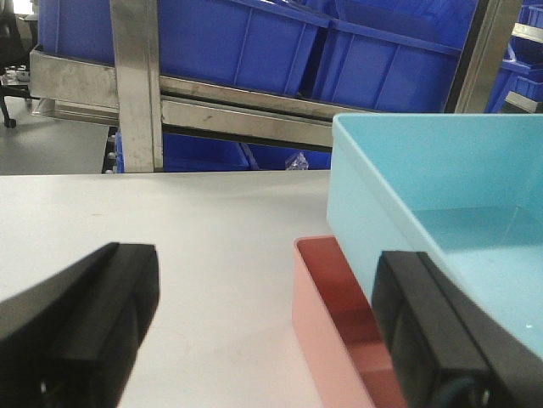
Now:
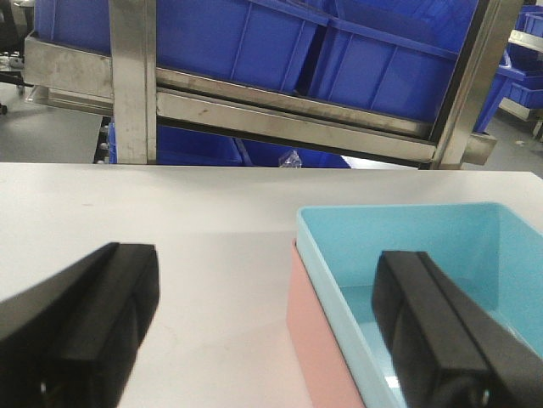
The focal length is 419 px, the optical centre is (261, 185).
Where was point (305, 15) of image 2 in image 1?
[305, 18]
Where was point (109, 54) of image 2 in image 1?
[112, 65]
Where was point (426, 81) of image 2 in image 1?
[430, 78]
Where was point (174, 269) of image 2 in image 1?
[184, 275]
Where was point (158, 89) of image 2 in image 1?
[162, 97]
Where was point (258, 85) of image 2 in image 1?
[261, 89]
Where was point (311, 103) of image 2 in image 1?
[315, 105]
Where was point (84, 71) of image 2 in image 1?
[89, 83]
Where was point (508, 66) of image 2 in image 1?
[513, 60]
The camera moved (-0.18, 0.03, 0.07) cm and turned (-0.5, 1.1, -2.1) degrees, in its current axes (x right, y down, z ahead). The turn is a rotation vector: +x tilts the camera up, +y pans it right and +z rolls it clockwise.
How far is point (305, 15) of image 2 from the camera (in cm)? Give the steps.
Same point in image 1: (305, 18)
Lens distortion: small
Corrected for the turn = (305, 18) rotated by (0.5, -1.1, 2.1) degrees = (303, 16)
Parallax in x = 303 - 305 = -2 px, too small to triangulate
Depth by eye ≈ 72.7 cm
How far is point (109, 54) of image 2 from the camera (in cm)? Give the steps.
Same point in image 1: (112, 65)
Lens distortion: small
Corrected for the turn = (112, 65) rotated by (0.5, -1.1, 2.1) degrees = (107, 55)
Parallax in x = 107 - 109 = -2 px, too small to triangulate
Depth by eye ≈ 64.5 cm
